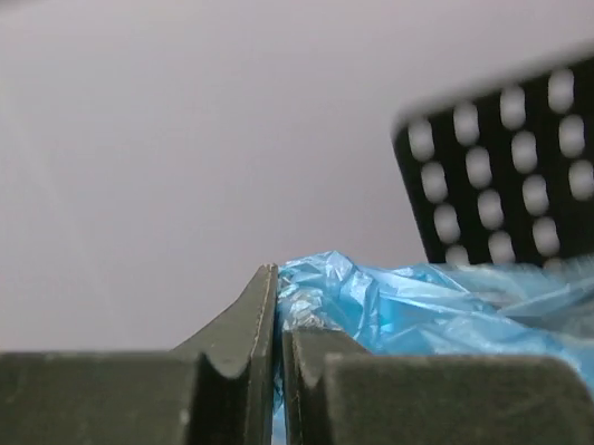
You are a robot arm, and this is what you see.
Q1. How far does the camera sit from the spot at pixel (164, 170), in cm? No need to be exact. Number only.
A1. 55

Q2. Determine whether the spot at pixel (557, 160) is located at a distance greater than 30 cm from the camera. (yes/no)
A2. Yes

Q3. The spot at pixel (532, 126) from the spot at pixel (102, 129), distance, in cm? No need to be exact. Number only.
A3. 47

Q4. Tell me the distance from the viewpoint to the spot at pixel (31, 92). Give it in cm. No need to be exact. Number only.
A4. 50

